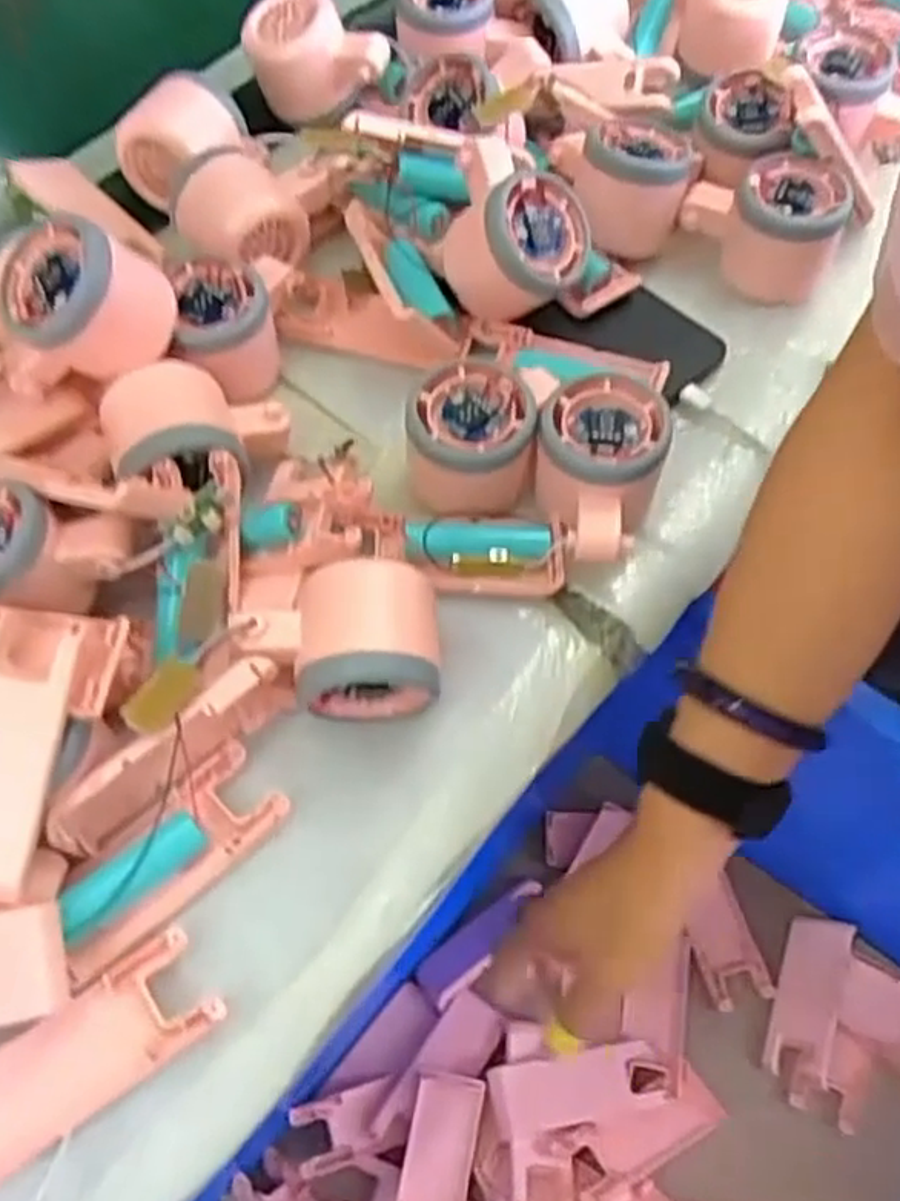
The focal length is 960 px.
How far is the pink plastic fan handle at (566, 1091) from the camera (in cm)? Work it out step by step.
Opposite edges: (491, 1108), (667, 1073)
Actual size: about 10.7 cm
Size in pixels = sqrt((667 - 491)^2 + (1108 - 1073)^2) = 179 px
Distance from the camera = focal length * actual size / size in pixels = 960 * 10.7 / 179 = 57.4 cm
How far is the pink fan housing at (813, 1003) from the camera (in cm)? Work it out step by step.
Opposite edges: (808, 917), (776, 1075)
Actual size: about 10.2 cm
Size in pixels = sqrt((808 - 776)^2 + (1075 - 917)^2) = 161 px
Distance from the camera = focal length * actual size / size in pixels = 960 * 10.2 / 161 = 60.8 cm
